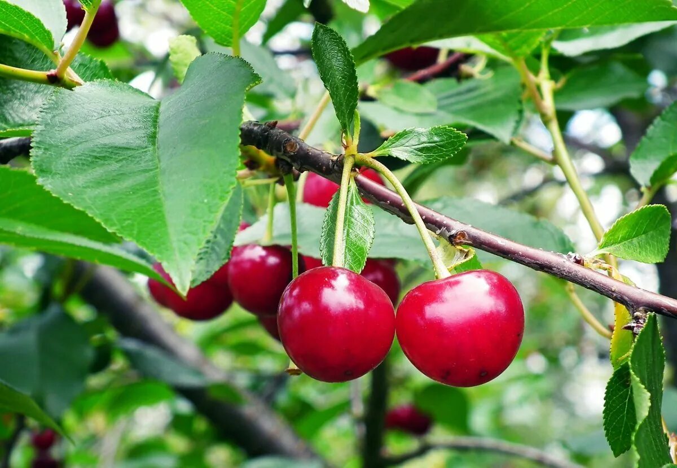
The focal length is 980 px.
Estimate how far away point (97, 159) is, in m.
0.16
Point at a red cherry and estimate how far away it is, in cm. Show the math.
Pixel: (461, 328)
Edges: (399, 341), (522, 313)
Apparent size = √((522 − 399)² + (341 − 313)²) = 126 px
Physical size ≈ 2.1 cm
Depth = focal length × physical size ÷ apparent size = 980 × 2.1 ÷ 126 = 16.3 cm
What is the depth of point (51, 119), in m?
0.17
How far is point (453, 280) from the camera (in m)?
0.17
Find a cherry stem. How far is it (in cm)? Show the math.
Pixel: (412, 211)
Edges: (363, 154), (449, 275)
Apparent size = √((449 − 363)² + (275 − 154)²) = 148 px
Physical size ≈ 2.6 cm
Depth = focal length × physical size ÷ apparent size = 980 × 2.6 ÷ 148 = 17.2 cm
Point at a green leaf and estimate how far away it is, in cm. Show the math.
Pixel: (149, 159)
Edges: (31, 161), (238, 155)
Apparent size = √((238 − 31)² + (161 − 155)²) = 207 px
Physical size ≈ 3.3 cm
Depth = focal length × physical size ÷ apparent size = 980 × 3.3 ÷ 207 = 15.6 cm
